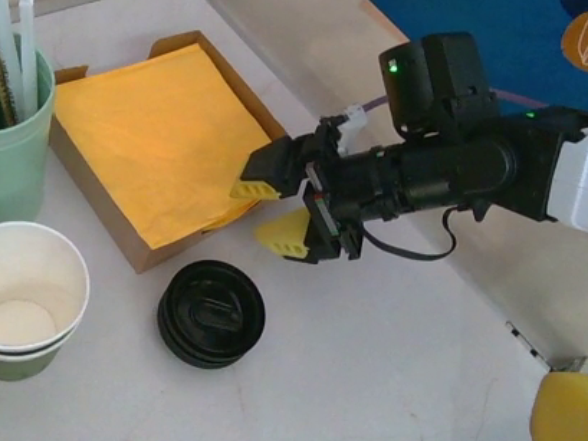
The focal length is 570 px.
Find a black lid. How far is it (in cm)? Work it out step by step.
Position in the image: (212, 312)
Edge pixels: (172, 352), (247, 278)
Apparent size = √((247 − 172)² + (352 − 278)²) = 105 px
Real size ≈ 9.2 cm
Depth = focal length × real size ÷ apparent size = 570 × 9.2 ÷ 105 = 49.9 cm
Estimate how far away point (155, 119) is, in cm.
58.0
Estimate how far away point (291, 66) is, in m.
0.81
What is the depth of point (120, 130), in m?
0.56
